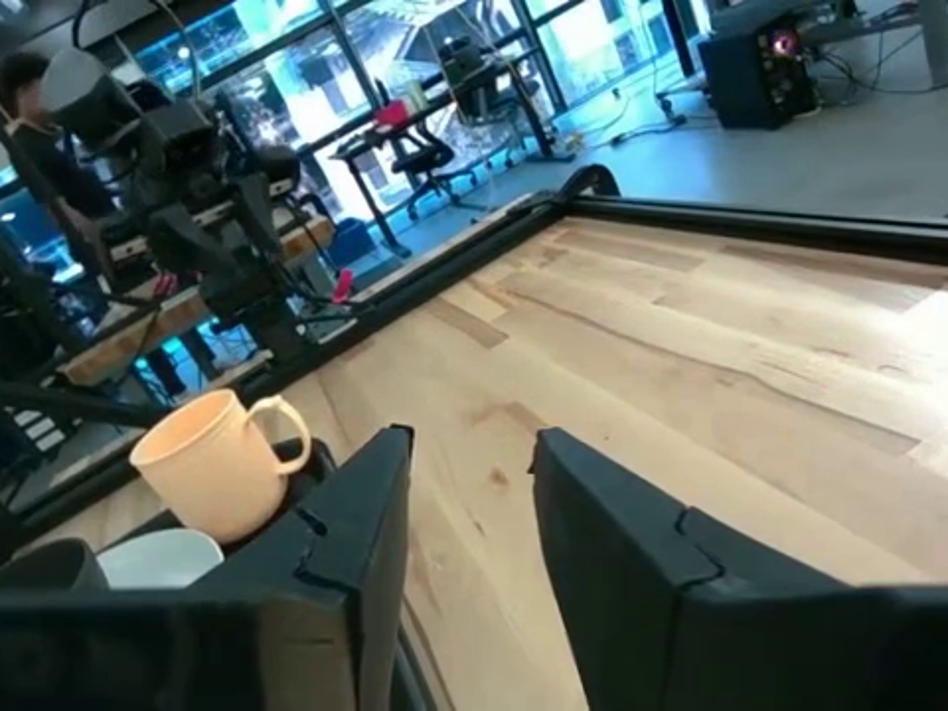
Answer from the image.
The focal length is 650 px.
(1) How far must you still advance to be level with the cup at (204, 461) in cm? Leave out the unit.
Solution: 29.0
(2) teleop check: sideways distance from claw to the cup at (204, 461) in cm? Leave out the unit. Count right as positive.
Solution: -16.1
